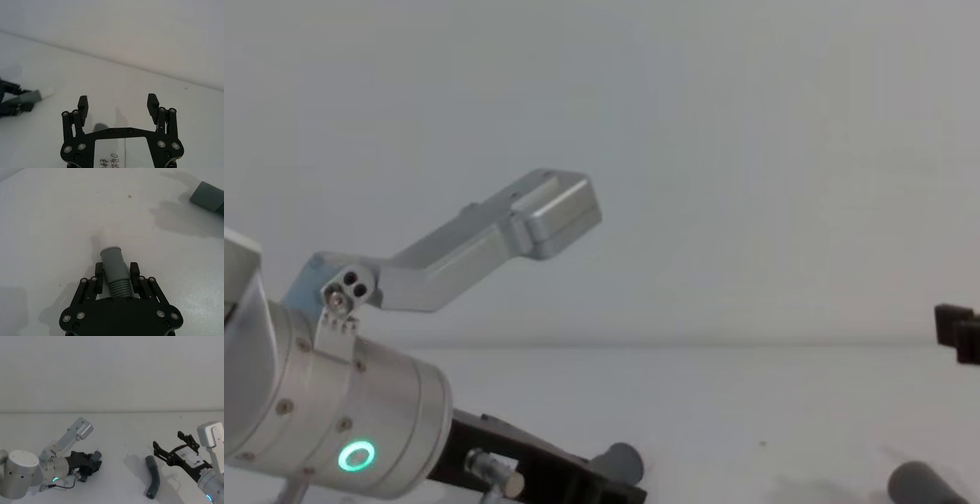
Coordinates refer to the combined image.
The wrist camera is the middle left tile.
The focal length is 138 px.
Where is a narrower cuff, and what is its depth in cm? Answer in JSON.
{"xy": [112, 259], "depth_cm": 15.2}
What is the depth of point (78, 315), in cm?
9.5
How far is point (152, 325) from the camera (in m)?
0.09
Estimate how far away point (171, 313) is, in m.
0.10
